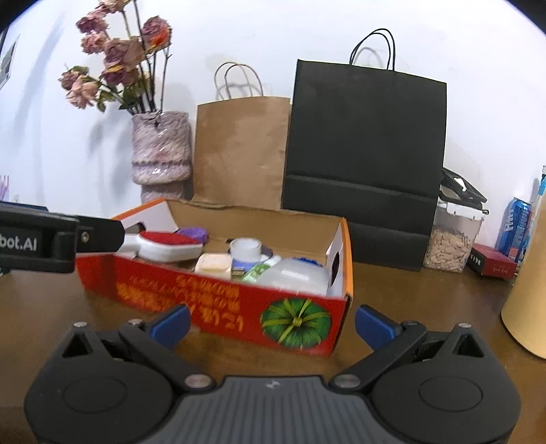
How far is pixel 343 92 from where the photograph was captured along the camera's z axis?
32.8 cm

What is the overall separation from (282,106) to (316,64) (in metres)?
0.103

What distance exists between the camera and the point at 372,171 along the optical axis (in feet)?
1.168

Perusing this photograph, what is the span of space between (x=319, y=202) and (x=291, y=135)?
4.53 inches

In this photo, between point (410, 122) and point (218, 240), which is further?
point (218, 240)

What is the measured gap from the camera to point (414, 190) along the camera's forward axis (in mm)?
344

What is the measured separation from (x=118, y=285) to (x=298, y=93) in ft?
1.203

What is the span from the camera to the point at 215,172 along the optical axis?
0.470 m

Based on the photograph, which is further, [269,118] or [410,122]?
[269,118]

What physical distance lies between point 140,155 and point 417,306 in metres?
0.537

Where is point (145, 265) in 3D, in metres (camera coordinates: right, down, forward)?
(-0.119, 0.018, 0.214)

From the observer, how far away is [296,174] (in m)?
0.387

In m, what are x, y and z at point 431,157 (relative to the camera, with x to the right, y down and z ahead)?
(0.240, -0.137, 0.318)

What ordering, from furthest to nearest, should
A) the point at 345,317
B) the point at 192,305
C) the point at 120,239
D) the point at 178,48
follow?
the point at 178,48 > the point at 192,305 > the point at 345,317 > the point at 120,239

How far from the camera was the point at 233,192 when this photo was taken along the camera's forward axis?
0.459m

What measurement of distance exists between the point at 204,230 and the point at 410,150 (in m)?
0.363

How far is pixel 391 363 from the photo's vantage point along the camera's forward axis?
62mm

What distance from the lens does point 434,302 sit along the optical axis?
0.299 metres

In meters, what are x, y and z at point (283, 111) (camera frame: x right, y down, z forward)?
(0.015, -0.240, 0.405)

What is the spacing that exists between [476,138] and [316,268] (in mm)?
457

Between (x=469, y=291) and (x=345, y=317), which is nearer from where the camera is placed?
(x=345, y=317)

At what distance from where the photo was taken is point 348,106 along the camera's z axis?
334mm

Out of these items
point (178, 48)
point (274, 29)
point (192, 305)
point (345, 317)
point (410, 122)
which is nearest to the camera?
point (345, 317)
